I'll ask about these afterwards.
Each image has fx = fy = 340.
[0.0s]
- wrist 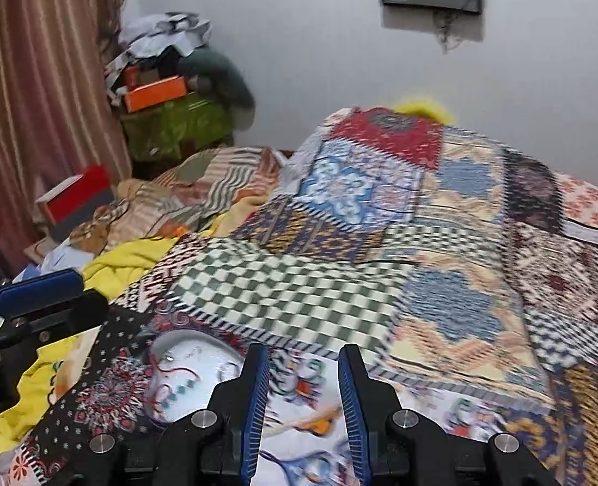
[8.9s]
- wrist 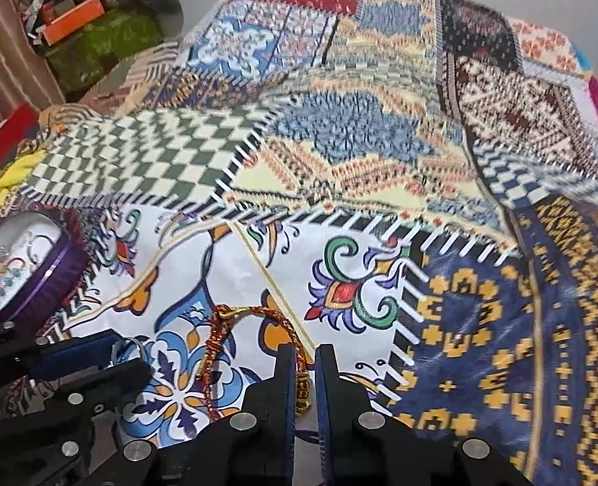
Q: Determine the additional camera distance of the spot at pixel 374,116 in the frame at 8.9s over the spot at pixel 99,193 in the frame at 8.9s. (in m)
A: By about 0.04 m.
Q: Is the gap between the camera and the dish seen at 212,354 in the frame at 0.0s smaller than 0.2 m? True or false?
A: false
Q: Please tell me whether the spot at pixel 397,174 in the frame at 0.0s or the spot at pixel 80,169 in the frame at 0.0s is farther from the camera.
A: I think the spot at pixel 80,169 in the frame at 0.0s.
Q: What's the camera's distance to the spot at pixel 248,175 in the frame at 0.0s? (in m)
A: Depth: 1.05 m.
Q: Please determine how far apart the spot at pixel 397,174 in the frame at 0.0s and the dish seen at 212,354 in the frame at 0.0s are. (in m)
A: Around 0.51 m.
